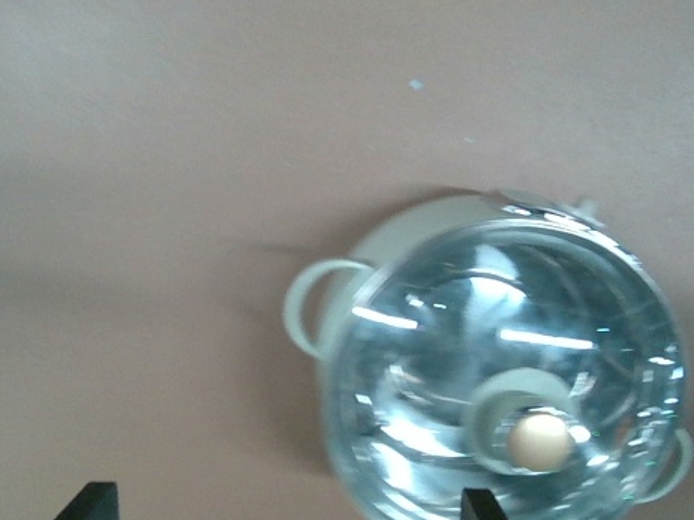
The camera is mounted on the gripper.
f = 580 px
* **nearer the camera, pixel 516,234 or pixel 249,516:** pixel 516,234
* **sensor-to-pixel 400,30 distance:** 46.5 cm
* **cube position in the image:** no cube in this image
